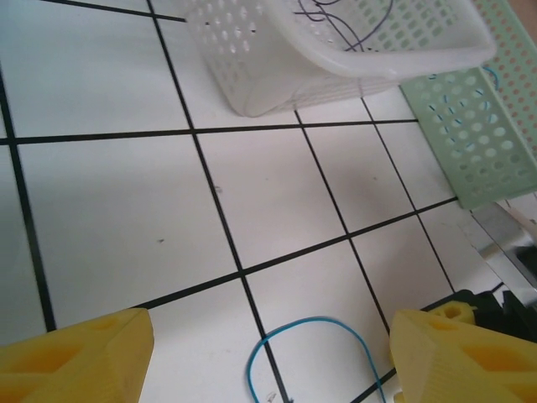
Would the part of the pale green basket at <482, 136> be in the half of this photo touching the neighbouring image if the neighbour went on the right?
yes

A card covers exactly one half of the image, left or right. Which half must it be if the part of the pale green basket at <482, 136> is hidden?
right

